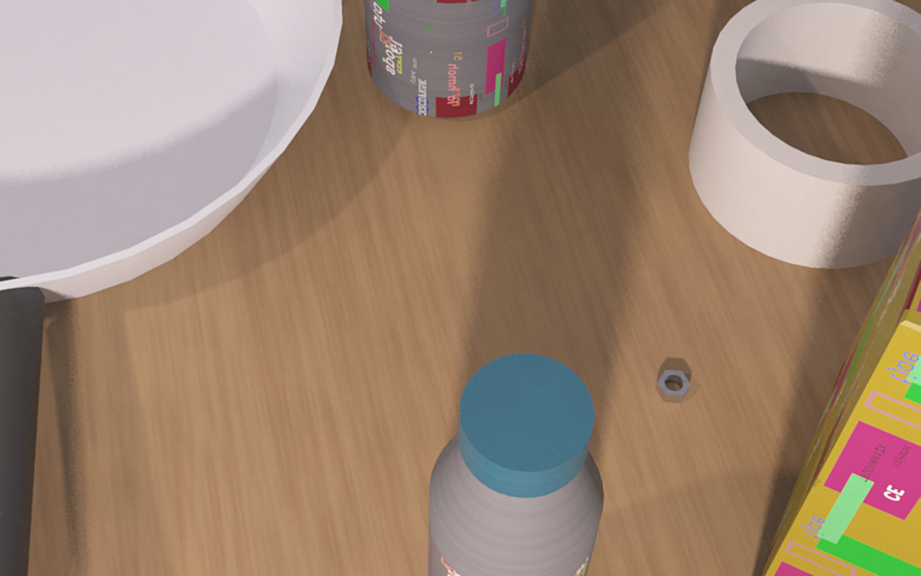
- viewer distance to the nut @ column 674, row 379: 464 mm
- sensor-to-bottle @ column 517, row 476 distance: 300 mm
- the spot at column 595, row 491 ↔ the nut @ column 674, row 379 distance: 140 mm
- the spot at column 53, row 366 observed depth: 464 mm
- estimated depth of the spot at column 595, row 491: 331 mm
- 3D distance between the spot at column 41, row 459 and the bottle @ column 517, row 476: 207 mm
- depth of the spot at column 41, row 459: 444 mm
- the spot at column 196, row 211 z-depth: 496 mm
